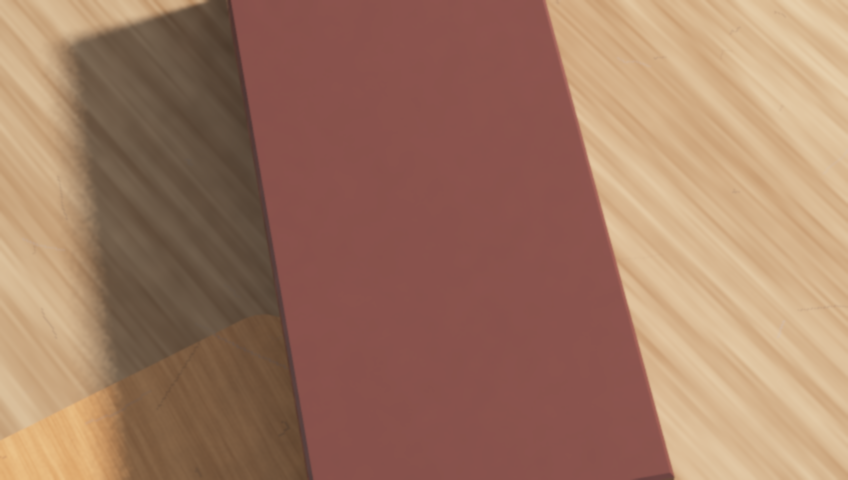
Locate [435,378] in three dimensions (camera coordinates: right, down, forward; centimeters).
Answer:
(0.2, 2.8, 40.8)

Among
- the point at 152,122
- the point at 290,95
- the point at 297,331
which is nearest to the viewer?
the point at 297,331

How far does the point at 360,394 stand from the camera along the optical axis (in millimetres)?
406

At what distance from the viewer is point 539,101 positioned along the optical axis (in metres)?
0.442

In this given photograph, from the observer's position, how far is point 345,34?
451mm

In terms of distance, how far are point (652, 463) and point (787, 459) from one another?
48 mm

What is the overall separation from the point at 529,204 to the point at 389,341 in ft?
0.145

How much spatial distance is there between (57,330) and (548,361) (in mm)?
115

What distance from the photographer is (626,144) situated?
47.4cm

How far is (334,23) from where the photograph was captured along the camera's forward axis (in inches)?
17.84

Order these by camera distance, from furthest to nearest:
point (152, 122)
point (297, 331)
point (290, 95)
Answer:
point (152, 122) > point (290, 95) > point (297, 331)

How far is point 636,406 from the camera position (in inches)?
15.92

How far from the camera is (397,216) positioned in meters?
0.427

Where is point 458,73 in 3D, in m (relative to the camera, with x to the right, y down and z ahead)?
(0.008, -0.037, 0.446)

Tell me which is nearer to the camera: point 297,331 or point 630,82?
point 297,331

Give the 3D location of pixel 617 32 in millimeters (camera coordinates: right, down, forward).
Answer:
(47, -51, 490)

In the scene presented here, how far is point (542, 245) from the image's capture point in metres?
0.423

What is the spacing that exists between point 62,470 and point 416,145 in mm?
104

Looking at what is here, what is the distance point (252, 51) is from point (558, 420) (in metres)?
0.112

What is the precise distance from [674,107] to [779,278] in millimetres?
51

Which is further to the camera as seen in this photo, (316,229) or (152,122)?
(152,122)

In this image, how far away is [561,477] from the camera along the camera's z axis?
1.301 feet
